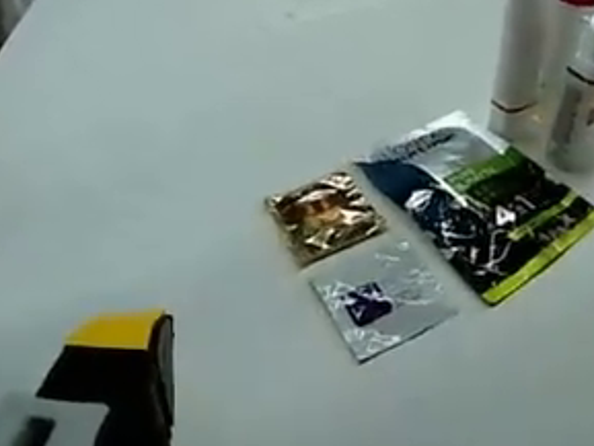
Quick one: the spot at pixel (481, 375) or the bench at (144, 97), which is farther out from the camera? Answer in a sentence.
The bench at (144, 97), it's more distant.
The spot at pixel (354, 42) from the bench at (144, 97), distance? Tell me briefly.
About 25.5cm, straight-line.
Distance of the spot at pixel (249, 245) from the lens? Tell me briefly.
Roughly 28.4cm.
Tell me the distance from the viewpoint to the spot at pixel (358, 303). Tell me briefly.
24.5cm from the camera.
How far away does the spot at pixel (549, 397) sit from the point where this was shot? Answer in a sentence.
I'd estimate 18.5cm.
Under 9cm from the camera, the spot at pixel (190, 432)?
no
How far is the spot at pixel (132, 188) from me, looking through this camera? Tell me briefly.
33.2cm from the camera.
